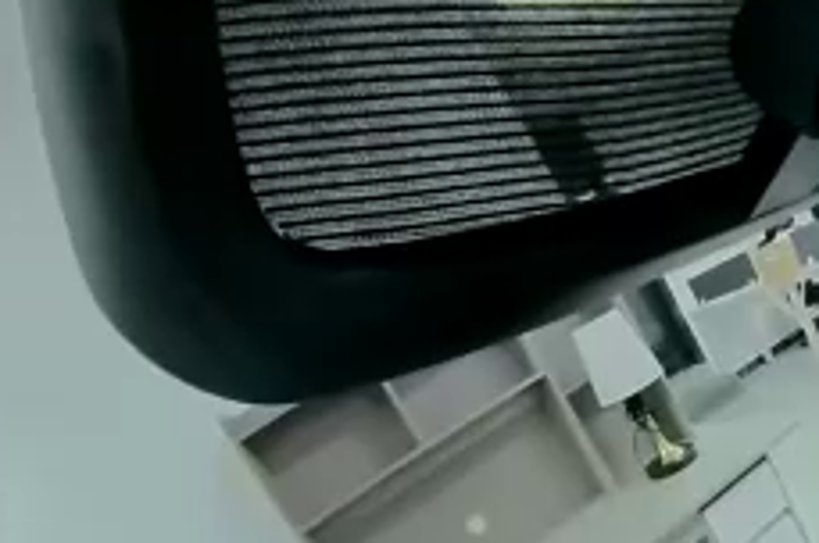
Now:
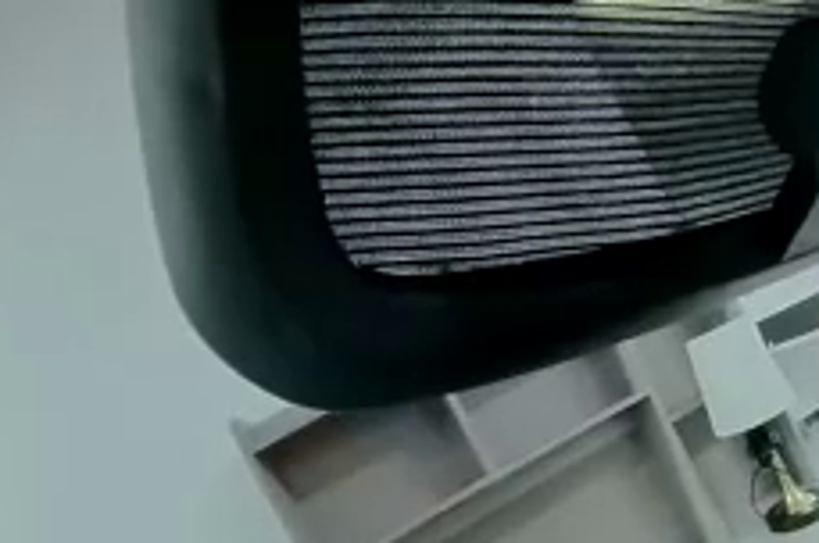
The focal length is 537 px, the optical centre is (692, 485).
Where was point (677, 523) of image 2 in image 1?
[578, 475]
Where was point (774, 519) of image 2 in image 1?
[652, 469]
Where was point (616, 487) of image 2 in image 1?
[527, 449]
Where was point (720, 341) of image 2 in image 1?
[599, 325]
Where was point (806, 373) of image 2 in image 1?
[738, 327]
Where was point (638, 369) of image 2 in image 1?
[536, 353]
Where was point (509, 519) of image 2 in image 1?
[443, 478]
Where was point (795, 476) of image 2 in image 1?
[669, 434]
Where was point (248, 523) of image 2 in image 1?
[232, 496]
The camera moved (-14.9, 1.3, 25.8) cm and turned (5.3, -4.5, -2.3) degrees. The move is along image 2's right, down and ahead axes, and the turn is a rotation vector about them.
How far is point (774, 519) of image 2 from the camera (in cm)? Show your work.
In image 1: (652, 469)
Lens distortion: small
With the camera's turn undone = (652, 469) rotated by (-5.3, 4.5, 2.3) degrees = (694, 518)
Shift in x = 694 − 774 = -80 px
Pixels from centre = 694 − 692 = 2 px
Depth = (focal length × move right − pixels from centre × move ahead) / shift = (537 × (-14.9) − 2 × 25.8) / (-80) = (-8001.3 − 51.6) / (-80) = -8052.9 / (-80) = 100.7 cm
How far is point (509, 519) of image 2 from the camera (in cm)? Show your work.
In image 1: (443, 478)
Lens distortion: too large to triangulate
Estimated depth ≈ 94.2 cm
